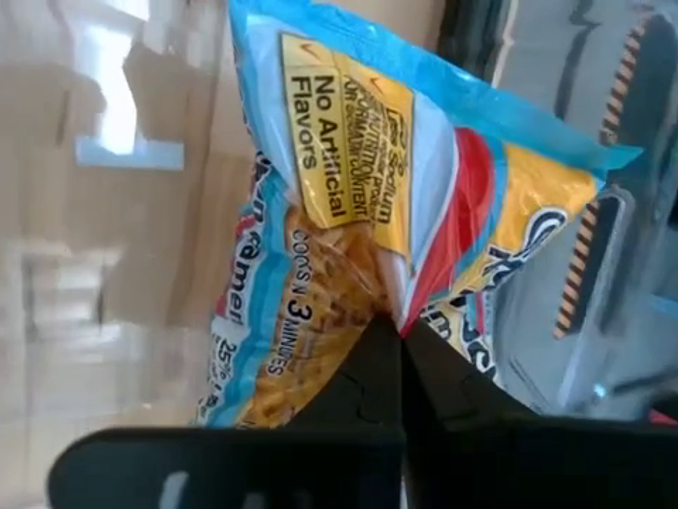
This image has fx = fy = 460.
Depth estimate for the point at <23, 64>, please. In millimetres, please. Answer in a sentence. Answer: The point at <23, 64> lies at roughly 132 mm from the camera.
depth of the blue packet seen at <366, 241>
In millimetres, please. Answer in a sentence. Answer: The picture puts the blue packet seen at <366, 241> at a depth of 101 mm.
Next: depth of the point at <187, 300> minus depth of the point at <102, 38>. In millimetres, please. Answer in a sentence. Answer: Taking the point at <102, 38> as the reference, the point at <187, 300> is farther away by 35 mm.
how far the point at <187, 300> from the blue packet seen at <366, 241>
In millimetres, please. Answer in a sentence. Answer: The actual distance between the point at <187, 300> and the blue packet seen at <366, 241> is close to 101 mm.
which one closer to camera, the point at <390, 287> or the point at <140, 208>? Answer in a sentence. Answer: Of the point at <390, 287> and the point at <140, 208>, the one in front from the camera's view is the point at <390, 287>.
